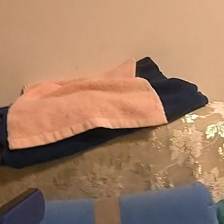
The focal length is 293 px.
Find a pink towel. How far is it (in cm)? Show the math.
Location: (84, 104)
Edge pixels: (7, 116), (154, 90)
Size in pixels = sqrt((154 - 7)^2 + (116 - 90)^2) = 149 px
Physical size: about 28.7 cm
Depth = focal length * physical size / size in pixels = 293 * 28.7 / 149 = 56.4 cm
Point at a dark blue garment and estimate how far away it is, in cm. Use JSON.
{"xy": [178, 93], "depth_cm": 56.8}
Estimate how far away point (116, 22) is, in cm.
71.0
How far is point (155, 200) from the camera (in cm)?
48.5
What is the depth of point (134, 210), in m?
0.467
